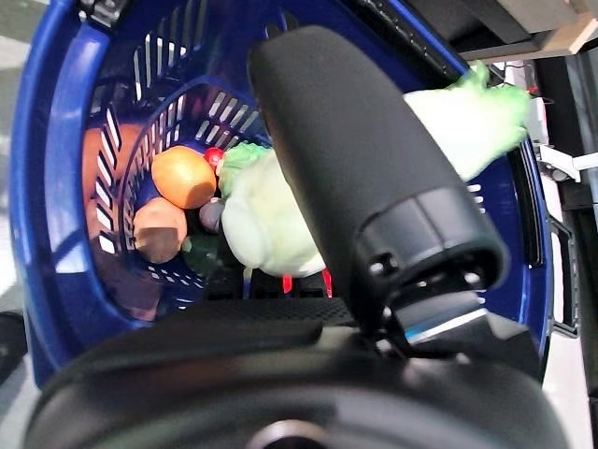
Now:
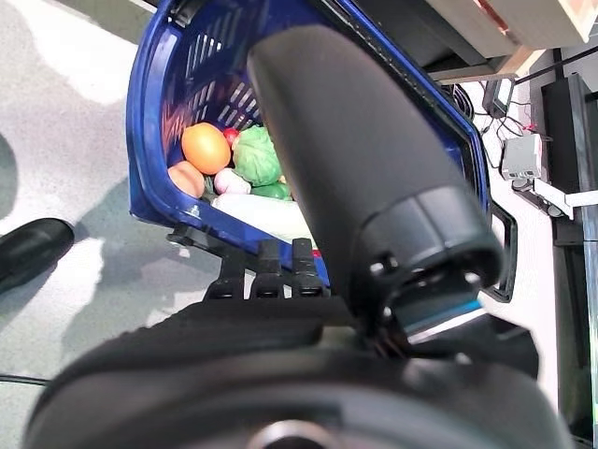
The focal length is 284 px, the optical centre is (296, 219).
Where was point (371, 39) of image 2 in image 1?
[406, 29]
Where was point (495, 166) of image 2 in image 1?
hidden
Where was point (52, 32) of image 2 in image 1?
out of view
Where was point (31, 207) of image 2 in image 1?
out of view
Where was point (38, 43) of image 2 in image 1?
out of view
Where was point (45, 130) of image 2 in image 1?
out of view
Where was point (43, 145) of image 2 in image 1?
out of view
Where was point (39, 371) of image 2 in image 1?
out of view
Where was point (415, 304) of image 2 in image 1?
on the gripper
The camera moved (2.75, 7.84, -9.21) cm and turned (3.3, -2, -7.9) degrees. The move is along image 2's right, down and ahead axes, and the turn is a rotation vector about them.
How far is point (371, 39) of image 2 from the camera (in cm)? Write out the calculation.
Match in image 1: (406, 29)
Lens distortion: small
With the camera's turn undone = (406, 29) rotated by (-3.3, 2, 7.9) degrees = (437, 66)
Parallax in x = 437 - 371 = 66 px
Pixels from centre = 437 - 296 = 141 px
Depth = (focal length * move right - pixels from centre * move ahead) / parallax = (284 * 2.75 - 141 * (-9.21)) / 66 = (781 - (-1298.61)) / 66 = 2079.61 / 66 = 31.5 cm
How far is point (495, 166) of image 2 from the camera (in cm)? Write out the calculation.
Match in image 1: hidden, so can't triangulate
Depth by eye: about 109.1 cm
